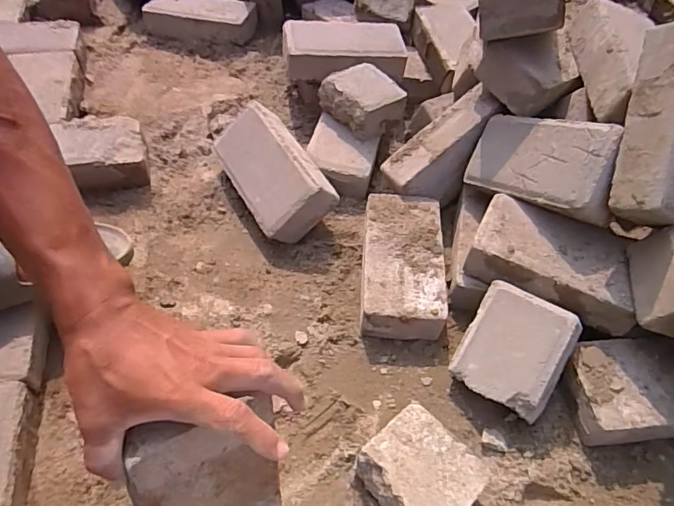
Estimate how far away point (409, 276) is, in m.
0.68
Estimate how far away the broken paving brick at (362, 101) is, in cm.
83.0
